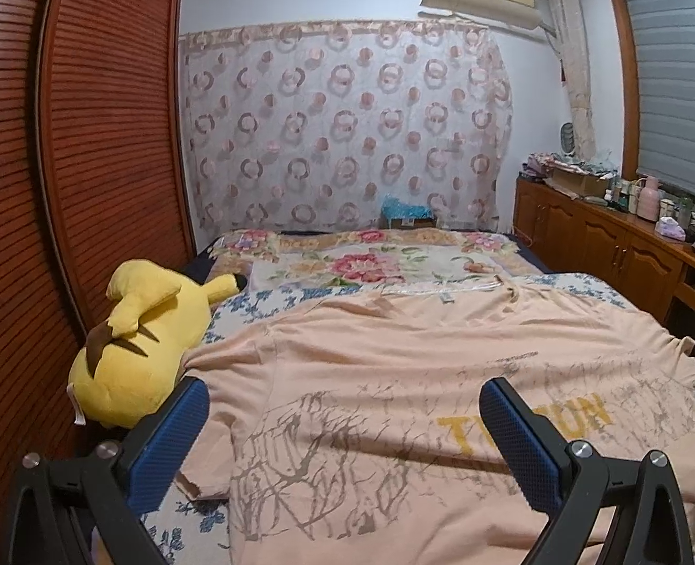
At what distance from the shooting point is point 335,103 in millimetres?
1852

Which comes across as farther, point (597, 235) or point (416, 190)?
point (416, 190)

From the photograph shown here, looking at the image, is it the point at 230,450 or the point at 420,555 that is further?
the point at 230,450

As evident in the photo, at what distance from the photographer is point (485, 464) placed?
20.2cm

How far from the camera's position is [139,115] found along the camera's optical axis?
79.7cm

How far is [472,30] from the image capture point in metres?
1.584

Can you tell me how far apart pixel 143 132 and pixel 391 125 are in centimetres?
155.6

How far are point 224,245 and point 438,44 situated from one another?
6.081ft

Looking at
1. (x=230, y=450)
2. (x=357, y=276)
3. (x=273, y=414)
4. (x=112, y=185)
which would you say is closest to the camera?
(x=230, y=450)

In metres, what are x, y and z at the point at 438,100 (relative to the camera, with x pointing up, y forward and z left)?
(1.208, 1.839, -0.607)

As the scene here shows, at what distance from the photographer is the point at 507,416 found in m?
0.084

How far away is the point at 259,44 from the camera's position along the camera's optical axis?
1626 mm

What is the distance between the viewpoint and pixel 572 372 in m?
0.275

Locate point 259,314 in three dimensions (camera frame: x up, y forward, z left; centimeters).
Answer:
(-4.3, 42.0, 11.8)

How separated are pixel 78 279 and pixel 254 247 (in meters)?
0.809

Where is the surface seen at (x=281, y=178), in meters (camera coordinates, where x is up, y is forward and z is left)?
(0.693, 2.037, 0.439)

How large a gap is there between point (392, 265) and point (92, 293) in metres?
1.031

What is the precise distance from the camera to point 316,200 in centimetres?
211.5

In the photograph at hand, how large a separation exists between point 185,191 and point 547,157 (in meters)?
2.031

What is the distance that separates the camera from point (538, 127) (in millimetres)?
1908

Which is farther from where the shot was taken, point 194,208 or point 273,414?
point 194,208

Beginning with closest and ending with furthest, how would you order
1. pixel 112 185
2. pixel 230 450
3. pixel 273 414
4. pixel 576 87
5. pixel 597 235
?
1. pixel 230 450
2. pixel 273 414
3. pixel 112 185
4. pixel 597 235
5. pixel 576 87

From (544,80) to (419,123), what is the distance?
111.9 centimetres
